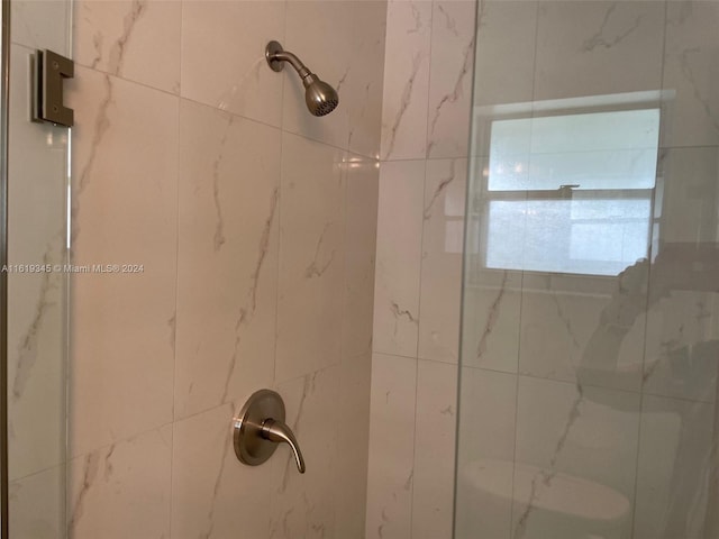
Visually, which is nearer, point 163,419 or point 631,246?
point 163,419

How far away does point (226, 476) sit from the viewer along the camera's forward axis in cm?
112

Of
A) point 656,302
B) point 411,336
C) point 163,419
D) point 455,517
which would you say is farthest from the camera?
point 411,336

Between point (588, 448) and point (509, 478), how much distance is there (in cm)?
22

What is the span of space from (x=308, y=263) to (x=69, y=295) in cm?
65

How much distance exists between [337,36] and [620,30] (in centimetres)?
72

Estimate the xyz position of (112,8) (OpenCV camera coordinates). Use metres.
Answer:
(-0.40, -0.43, 0.83)

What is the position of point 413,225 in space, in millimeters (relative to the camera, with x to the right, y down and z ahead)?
(176, -144, 1639)

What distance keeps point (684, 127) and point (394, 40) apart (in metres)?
0.91

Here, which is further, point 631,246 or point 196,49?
point 631,246

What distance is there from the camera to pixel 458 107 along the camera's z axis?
155cm

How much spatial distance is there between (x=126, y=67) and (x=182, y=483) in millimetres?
789

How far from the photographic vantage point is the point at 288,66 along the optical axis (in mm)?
1219

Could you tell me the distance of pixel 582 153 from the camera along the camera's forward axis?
1.18 meters

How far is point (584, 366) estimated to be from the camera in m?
1.23

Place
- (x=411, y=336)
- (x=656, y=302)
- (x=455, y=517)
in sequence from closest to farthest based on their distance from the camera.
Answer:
(x=656, y=302), (x=455, y=517), (x=411, y=336)

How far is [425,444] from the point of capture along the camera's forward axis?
5.41 feet

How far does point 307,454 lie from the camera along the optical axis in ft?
4.65

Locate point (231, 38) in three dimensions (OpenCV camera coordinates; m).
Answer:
(-0.27, -0.48, 1.06)

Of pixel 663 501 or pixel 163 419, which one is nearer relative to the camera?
pixel 163 419

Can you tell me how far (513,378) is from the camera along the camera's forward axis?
131 cm

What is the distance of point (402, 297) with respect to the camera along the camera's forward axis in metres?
1.67

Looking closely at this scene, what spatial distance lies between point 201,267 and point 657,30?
1119 millimetres
